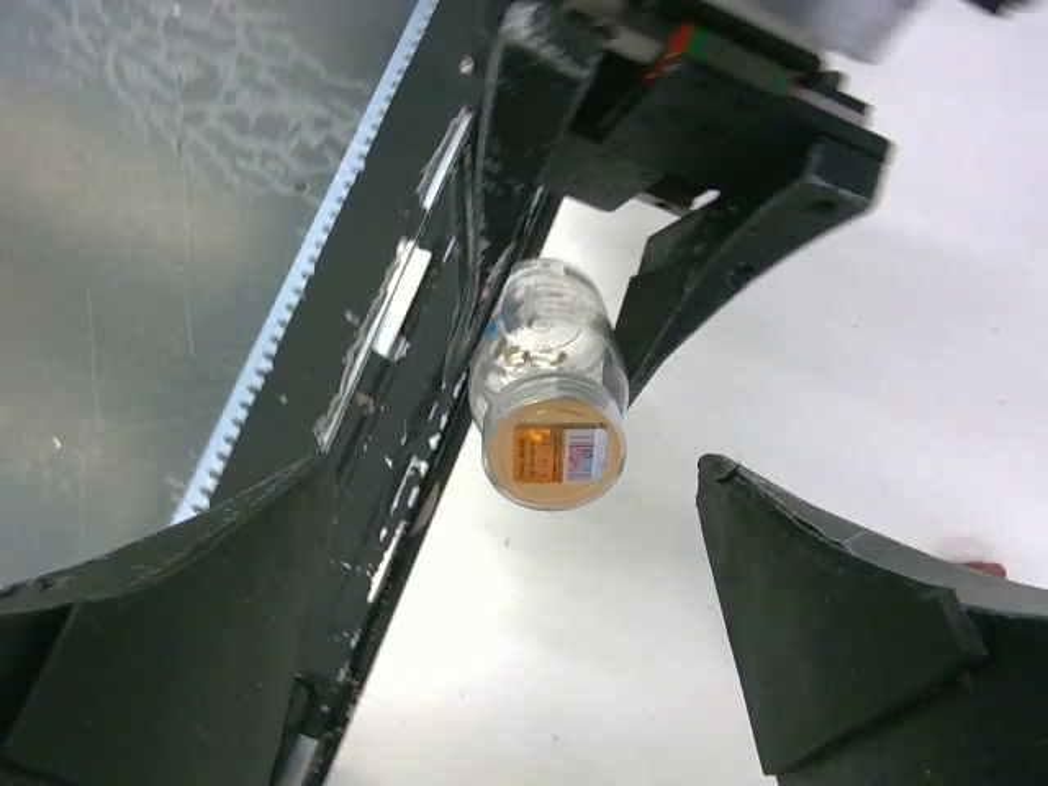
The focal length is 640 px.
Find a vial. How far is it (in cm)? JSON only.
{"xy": [547, 375], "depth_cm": 17.6}
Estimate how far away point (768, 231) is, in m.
0.168
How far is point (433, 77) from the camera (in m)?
0.412
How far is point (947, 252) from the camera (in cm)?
38.0
